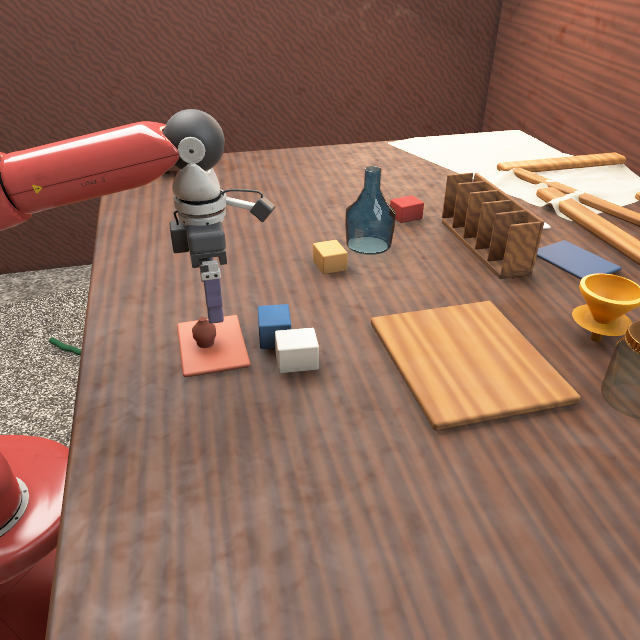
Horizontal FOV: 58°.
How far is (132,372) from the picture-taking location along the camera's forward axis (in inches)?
33.87

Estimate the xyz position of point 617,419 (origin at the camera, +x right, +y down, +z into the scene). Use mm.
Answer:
(401, 134, 785)

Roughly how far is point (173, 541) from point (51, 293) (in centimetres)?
218.8

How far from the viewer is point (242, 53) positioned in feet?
7.945

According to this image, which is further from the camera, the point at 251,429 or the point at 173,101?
the point at 173,101

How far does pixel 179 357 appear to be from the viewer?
35.08 inches

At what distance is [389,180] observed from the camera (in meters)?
1.523

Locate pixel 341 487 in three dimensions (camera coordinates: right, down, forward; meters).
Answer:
(0.025, 0.197, 0.686)

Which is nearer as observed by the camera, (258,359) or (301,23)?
(258,359)

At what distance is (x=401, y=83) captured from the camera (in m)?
2.661

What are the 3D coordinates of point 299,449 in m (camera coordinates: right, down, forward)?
(-0.026, 0.164, 0.736)

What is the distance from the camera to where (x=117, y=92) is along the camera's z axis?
7.811 ft

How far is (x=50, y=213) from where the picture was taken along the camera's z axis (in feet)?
8.449

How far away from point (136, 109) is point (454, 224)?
5.659 ft

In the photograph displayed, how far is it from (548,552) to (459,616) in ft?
0.422

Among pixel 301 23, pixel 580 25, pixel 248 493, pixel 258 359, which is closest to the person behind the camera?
pixel 248 493

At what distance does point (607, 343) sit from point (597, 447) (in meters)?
0.248

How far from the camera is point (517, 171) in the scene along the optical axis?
1534 mm

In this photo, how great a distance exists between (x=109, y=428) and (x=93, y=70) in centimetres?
202.1

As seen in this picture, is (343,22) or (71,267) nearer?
(343,22)

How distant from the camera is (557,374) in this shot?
0.840 m

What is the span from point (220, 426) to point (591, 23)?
2.070 metres

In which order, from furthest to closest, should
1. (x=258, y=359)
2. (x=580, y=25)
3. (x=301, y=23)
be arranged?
1. (x=301, y=23)
2. (x=580, y=25)
3. (x=258, y=359)
